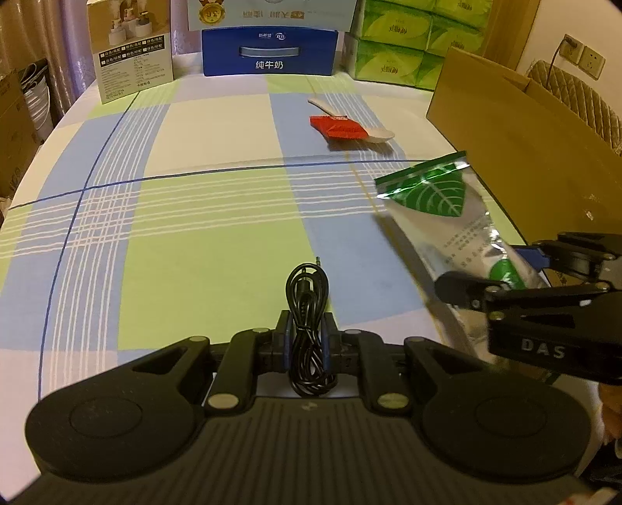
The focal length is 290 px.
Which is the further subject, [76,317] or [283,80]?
[283,80]

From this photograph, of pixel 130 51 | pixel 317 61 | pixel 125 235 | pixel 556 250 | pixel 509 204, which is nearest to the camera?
pixel 556 250

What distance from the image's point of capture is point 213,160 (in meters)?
0.278

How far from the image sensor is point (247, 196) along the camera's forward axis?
25.1 centimetres

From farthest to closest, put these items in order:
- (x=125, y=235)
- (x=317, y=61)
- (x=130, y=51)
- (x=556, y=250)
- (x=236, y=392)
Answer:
1. (x=317, y=61)
2. (x=130, y=51)
3. (x=125, y=235)
4. (x=556, y=250)
5. (x=236, y=392)

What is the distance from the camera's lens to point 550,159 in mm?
205

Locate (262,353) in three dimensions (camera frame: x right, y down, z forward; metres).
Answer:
(-0.017, 0.038, 0.100)

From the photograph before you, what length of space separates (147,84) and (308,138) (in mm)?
312

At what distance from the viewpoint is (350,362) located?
97 millimetres

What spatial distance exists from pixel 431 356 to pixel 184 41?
686 millimetres

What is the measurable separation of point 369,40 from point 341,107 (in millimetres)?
168

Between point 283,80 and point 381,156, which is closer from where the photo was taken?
point 381,156

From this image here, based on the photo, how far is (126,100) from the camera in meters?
0.353

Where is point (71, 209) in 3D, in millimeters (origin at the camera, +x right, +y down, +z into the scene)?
(-239, -39, 218)

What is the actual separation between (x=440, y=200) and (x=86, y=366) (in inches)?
10.60

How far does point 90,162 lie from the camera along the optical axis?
0.260 metres

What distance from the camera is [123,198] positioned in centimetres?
23.3

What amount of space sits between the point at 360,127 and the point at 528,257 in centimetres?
22.4

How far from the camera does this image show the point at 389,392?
0.064 meters

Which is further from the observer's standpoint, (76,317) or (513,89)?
(513,89)

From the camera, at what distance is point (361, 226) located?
245mm

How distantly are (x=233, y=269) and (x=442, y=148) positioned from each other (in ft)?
1.050

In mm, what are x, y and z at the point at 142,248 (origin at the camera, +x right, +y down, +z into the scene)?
(-133, 0, 204)
